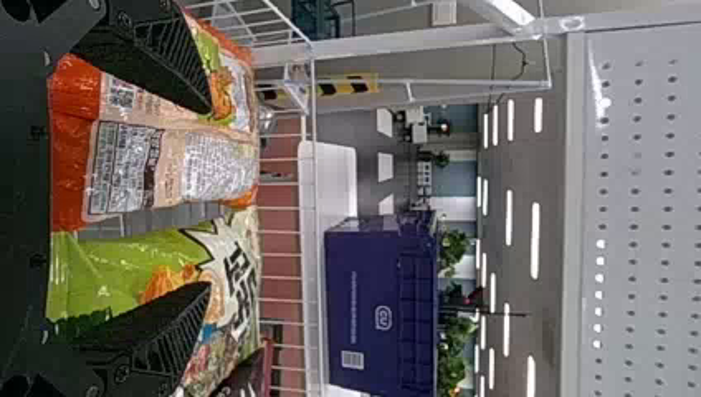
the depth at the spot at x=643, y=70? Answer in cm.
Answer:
approximately 31.1 cm
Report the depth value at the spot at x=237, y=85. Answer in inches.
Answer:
approximately 12.3 in
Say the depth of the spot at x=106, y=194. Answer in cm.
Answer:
approximately 19.9 cm
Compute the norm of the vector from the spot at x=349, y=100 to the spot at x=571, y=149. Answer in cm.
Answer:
approximately 185.2 cm
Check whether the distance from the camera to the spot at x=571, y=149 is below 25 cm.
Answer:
no
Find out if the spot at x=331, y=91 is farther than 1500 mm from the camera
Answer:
yes
